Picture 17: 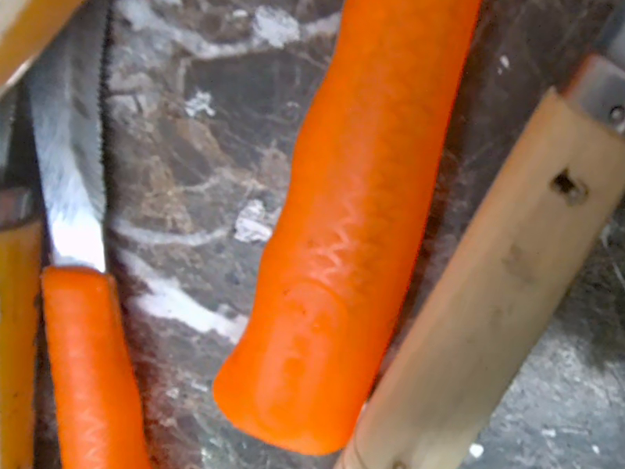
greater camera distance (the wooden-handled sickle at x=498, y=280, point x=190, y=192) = Point x=190, y=192.
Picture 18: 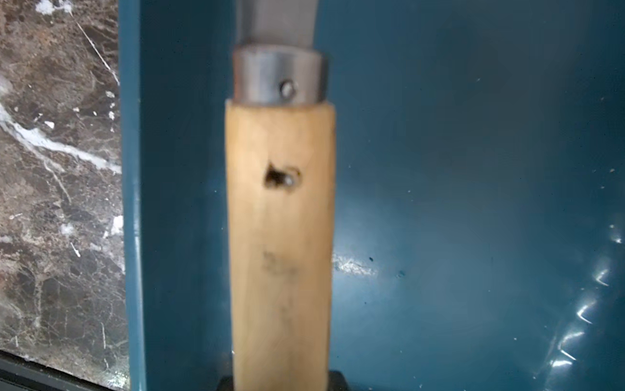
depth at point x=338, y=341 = 20 cm.
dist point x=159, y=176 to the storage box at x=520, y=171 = 18 cm.
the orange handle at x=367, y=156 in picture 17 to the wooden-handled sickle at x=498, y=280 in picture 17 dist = 3 cm.
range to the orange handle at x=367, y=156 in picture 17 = 10 cm.
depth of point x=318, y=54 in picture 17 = 11 cm.
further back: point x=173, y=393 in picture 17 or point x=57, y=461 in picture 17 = Point x=57, y=461 in picture 17.
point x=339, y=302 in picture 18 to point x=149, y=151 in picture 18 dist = 13 cm.
